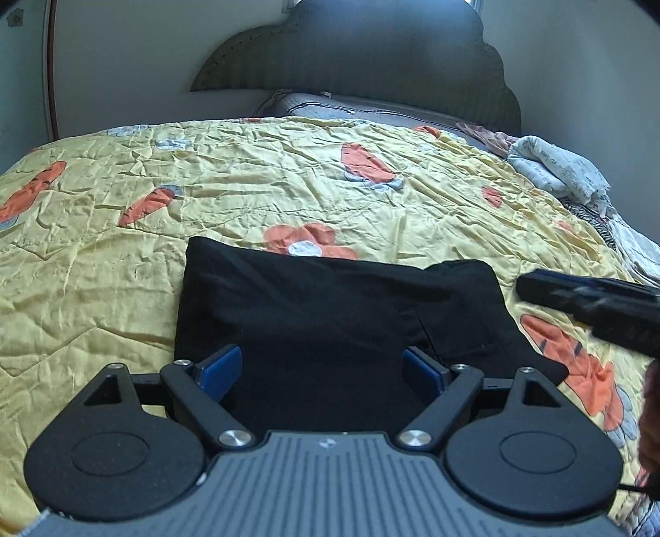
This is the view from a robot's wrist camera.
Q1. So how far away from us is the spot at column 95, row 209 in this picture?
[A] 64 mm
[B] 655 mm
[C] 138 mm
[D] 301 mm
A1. [D] 301 mm

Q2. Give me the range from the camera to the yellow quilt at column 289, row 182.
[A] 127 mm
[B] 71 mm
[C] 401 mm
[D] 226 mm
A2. [C] 401 mm

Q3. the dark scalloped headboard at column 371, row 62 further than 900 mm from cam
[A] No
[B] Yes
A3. [B] Yes

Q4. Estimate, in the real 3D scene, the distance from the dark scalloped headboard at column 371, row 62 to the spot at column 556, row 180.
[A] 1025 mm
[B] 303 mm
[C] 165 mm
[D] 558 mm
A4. [A] 1025 mm

